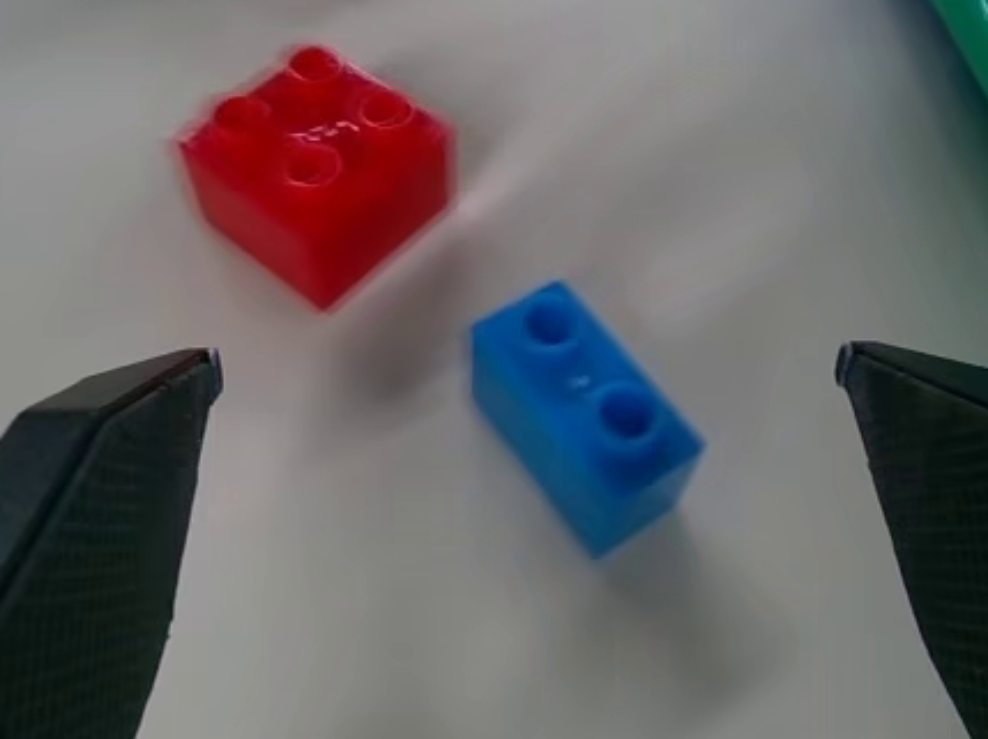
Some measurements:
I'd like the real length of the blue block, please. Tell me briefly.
Looks like 3.6 cm.
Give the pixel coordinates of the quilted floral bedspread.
I don't see any quilted floral bedspread in this image.
